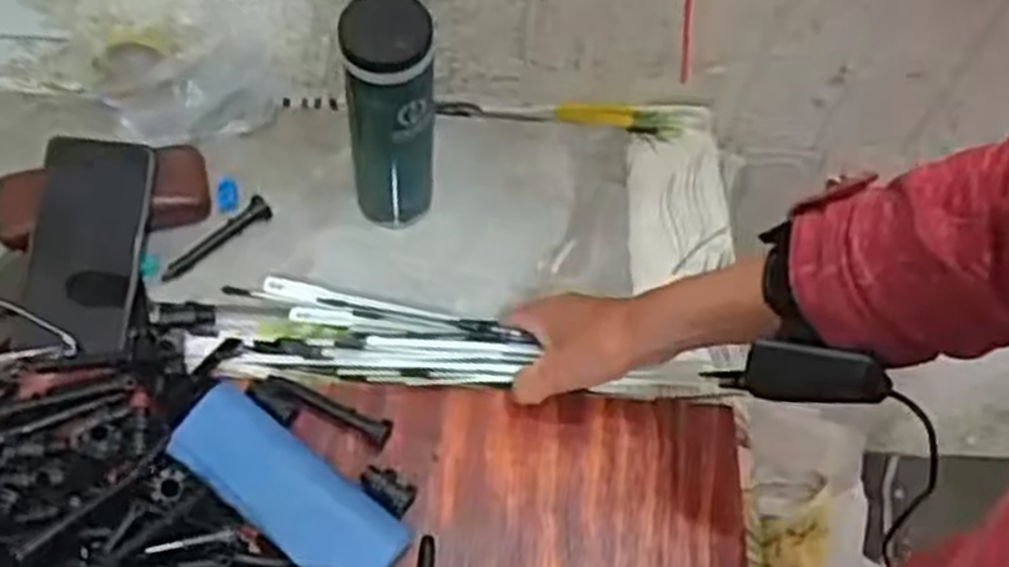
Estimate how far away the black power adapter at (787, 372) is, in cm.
53.1
